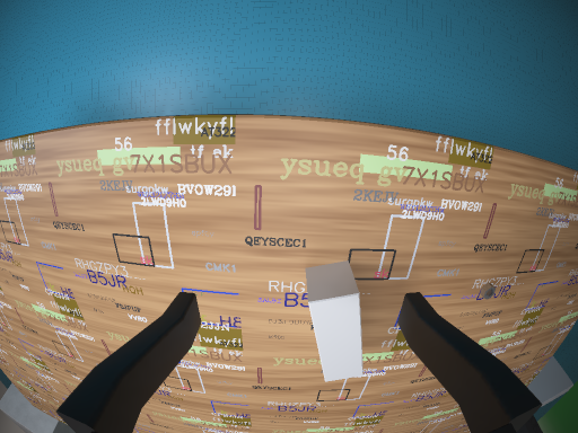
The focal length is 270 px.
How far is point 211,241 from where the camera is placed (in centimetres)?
22.1

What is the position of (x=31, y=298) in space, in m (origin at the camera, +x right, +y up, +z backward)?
(-0.382, -0.121, -0.264)

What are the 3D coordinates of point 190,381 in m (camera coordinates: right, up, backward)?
(-0.133, -0.222, -0.304)

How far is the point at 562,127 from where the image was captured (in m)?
0.706

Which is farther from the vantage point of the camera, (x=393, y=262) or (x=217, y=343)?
(x=217, y=343)

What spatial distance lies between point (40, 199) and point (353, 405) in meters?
0.480

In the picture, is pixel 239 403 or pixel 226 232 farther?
pixel 239 403

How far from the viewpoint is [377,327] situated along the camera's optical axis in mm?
259

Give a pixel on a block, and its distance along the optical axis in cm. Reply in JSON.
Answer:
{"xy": [335, 319], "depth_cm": 19.4}

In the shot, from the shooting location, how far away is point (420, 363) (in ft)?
0.951

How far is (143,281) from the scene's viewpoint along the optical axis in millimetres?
239

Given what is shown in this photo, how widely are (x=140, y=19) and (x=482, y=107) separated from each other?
3.792 feet

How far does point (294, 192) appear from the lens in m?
0.204

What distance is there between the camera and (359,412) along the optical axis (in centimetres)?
33.6

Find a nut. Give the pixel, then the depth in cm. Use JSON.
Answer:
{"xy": [488, 291], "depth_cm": 24.4}

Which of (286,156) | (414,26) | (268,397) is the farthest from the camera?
(414,26)

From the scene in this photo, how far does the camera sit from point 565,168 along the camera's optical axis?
0.618ft

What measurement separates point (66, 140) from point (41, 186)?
68 millimetres

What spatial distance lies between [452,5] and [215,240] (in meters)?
0.987
